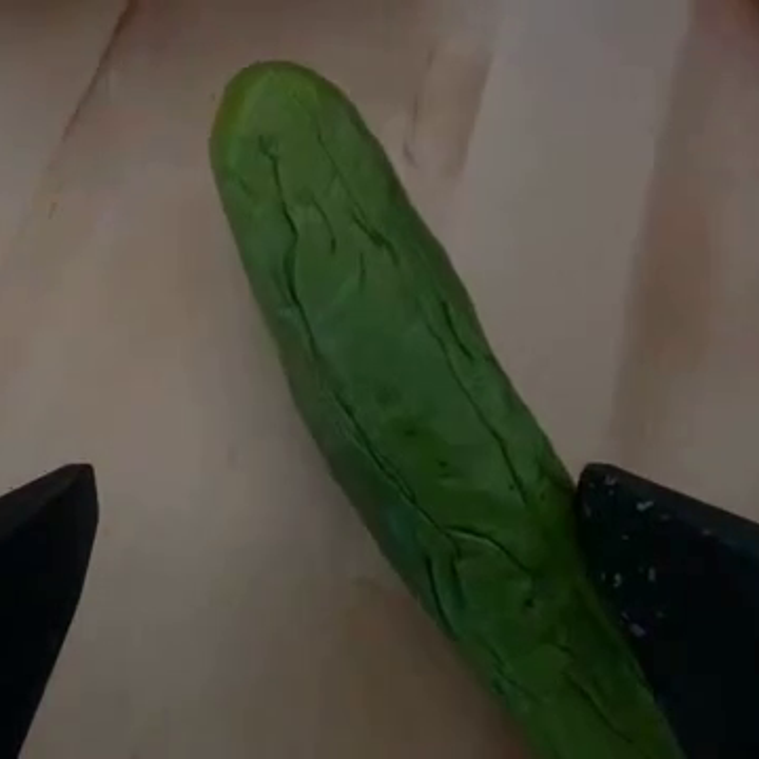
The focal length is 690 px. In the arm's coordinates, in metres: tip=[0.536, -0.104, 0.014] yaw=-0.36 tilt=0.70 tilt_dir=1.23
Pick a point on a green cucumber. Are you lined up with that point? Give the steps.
Green cucumber: at (388, 401)
Going straight down, the gripper lands at: (349, 505)
Error right in the picture: about 0.005 m
Error up in the picture: about 0.013 m
Picture right, in the arm's axes = (cos(yaw), sin(yaw)) = (cos(-0.36), sin(-0.36)) = (0.936, -0.352)
Picture up, in the arm's axes = (-sin(yaw), cos(yaw)) = (0.352, 0.936)
Move = error right * picture right + error up * picture up = 0.005 * (0.936, -0.352) + 0.013 * (0.352, 0.936) = (0.009, 0.010) m
New position = tip + move = (0.536, -0.104) + (0.009, 0.010) = (0.545, -0.094) m
Distance to move = sqrt(0.009^2 + 0.010^2) = 0.013 m
Lined up (within 0.02 m)? 0.013 < 0.02, so yes
